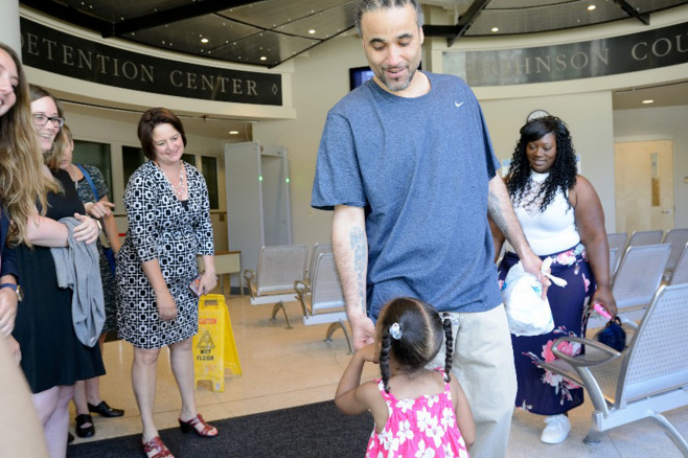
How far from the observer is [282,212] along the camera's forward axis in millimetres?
10745

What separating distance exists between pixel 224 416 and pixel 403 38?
8.54 feet

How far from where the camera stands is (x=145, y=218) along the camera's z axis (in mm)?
2752

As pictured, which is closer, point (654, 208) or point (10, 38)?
point (10, 38)

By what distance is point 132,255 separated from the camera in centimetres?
283

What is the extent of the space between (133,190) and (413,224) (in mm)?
1590

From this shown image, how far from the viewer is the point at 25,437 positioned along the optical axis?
13.6 inches

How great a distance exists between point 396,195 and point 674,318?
139 cm

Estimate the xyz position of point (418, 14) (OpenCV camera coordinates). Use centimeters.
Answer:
(21, -60, 168)

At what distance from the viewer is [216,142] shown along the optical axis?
44.5ft

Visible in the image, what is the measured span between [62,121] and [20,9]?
228 inches

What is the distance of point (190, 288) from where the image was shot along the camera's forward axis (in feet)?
9.76

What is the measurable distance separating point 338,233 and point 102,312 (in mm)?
1085

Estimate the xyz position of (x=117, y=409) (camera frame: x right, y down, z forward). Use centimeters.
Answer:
(-138, 110, 366)

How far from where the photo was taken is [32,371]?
6.45 ft

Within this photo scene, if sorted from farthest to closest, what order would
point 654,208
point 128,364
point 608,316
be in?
point 654,208 → point 128,364 → point 608,316

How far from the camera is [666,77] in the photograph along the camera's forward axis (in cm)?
937

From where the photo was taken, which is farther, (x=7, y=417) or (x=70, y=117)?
(x=70, y=117)

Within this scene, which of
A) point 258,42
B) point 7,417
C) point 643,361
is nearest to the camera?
point 7,417

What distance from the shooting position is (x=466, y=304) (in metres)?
1.73

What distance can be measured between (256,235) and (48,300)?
792 centimetres

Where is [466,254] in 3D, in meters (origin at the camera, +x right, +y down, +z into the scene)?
(0.35, 0.07, 1.70)
